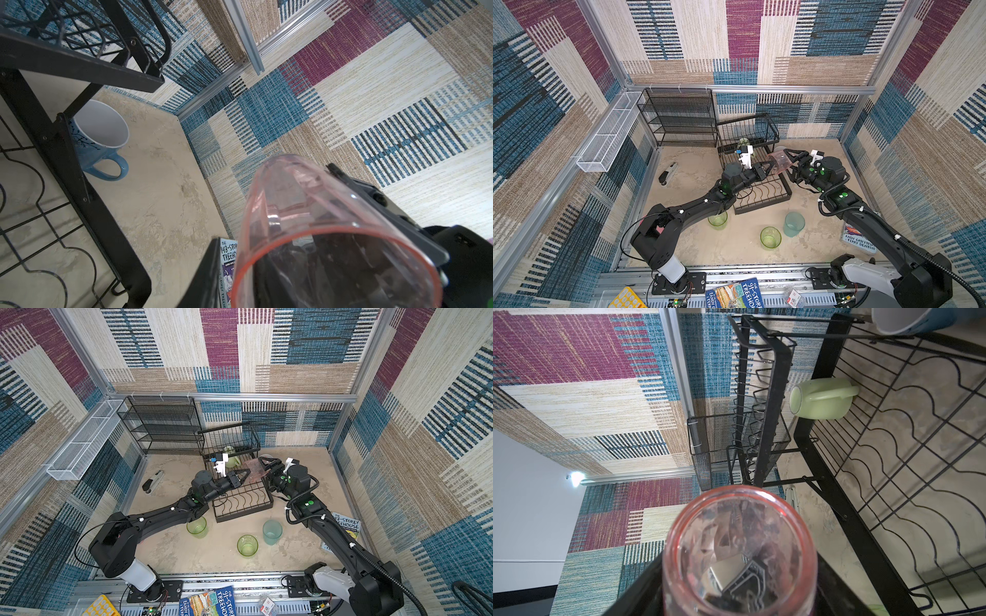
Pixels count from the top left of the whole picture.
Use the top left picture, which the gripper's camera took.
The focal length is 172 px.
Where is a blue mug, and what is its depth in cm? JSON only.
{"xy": [98, 144], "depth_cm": 24.1}
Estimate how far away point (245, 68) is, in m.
0.679
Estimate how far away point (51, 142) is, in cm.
23.8
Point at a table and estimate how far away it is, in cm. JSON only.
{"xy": [160, 187], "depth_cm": 45.1}
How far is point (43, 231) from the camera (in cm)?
22.5
